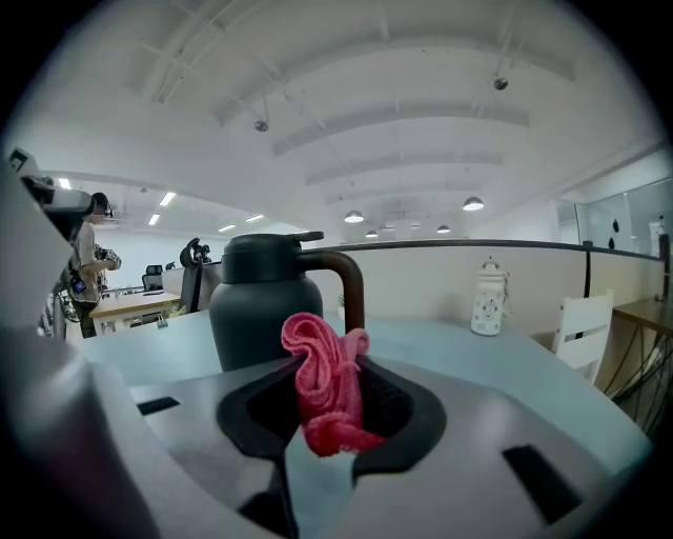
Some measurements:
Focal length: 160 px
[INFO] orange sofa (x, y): orange sofa not found
[INFO] range to point (371, 167) (millimeters): 3620
[INFO] the kettle range from camera (millimeters): 129
[INFO] line length point (317, 259) to point (220, 244) (millimeters): 8055
